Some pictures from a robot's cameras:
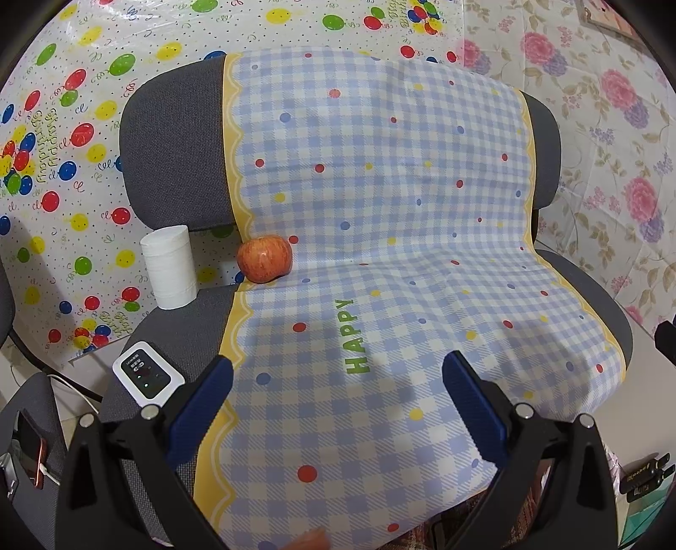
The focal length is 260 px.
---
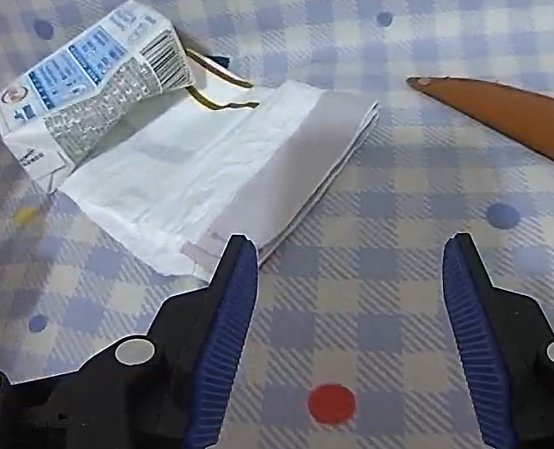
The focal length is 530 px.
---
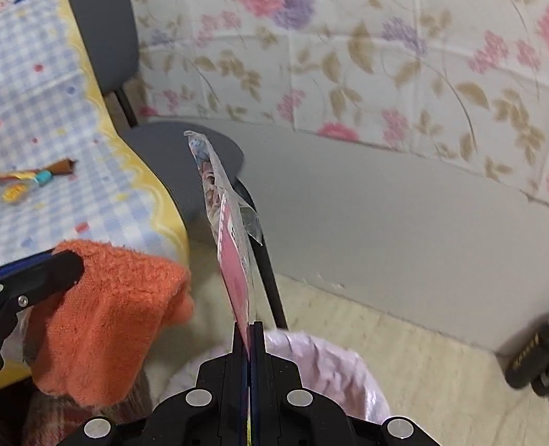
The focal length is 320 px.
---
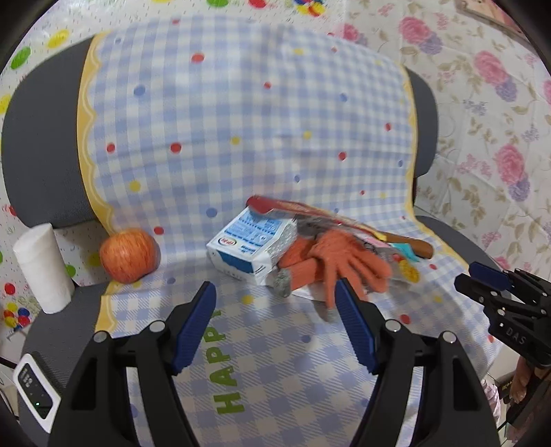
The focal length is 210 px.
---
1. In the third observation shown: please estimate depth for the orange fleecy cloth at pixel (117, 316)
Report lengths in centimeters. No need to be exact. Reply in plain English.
Measured from the camera, the orange fleecy cloth at pixel (117, 316) is 14 cm away.
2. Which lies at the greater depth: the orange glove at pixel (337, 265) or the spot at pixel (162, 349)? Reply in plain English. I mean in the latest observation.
In terms of distance to the camera, between the orange glove at pixel (337, 265) and the spot at pixel (162, 349) the larger belongs to the orange glove at pixel (337, 265).
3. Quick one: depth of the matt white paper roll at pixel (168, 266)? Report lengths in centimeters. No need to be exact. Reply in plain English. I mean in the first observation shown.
The distance between the lens and the matt white paper roll at pixel (168, 266) is 29 cm.
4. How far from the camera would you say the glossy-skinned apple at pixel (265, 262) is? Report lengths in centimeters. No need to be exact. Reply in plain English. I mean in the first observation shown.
From the lens, the glossy-skinned apple at pixel (265, 262) is about 35 cm away.
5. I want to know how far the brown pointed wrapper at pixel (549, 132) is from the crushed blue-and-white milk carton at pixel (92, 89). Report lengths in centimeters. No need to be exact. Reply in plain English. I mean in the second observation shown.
The distance of the brown pointed wrapper at pixel (549, 132) from the crushed blue-and-white milk carton at pixel (92, 89) is about 22 cm.
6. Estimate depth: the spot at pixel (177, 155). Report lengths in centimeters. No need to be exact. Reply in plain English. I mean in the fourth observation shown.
From the lens, the spot at pixel (177, 155) is about 21 cm away.
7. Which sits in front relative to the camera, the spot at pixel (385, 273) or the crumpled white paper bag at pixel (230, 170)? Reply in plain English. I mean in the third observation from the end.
Weighing the spot at pixel (385, 273) against the crumpled white paper bag at pixel (230, 170) for camera distance, the nearer is the spot at pixel (385, 273).
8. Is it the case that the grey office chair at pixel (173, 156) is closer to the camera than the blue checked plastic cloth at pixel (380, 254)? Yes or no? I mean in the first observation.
Yes
